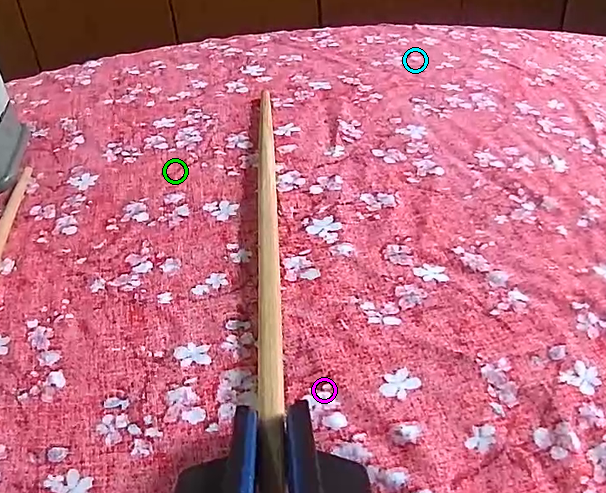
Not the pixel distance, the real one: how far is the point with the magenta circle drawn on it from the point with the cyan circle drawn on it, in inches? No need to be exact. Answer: about 8 inches
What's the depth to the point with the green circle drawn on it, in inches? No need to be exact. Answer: about 8 inches
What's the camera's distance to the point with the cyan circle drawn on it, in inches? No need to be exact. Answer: about 11 inches
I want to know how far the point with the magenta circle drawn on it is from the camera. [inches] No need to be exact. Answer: about 5 inches
